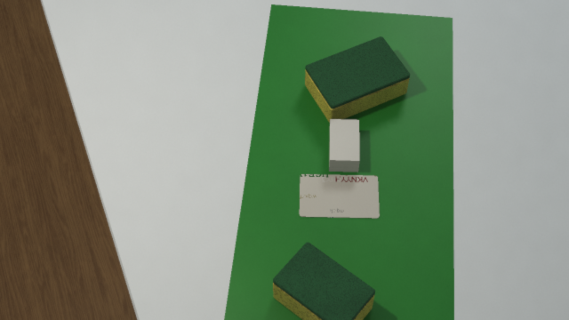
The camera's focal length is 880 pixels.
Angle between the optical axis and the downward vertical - 34°
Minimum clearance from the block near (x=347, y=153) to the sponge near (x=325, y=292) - 4 in
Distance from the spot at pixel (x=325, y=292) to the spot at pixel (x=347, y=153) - 7 in
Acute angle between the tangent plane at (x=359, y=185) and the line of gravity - 90°
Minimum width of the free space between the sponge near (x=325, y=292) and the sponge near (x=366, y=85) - 7 in
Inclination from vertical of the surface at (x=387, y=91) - 1°
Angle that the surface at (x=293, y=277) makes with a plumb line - 90°
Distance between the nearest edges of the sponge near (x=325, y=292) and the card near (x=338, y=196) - 2 in
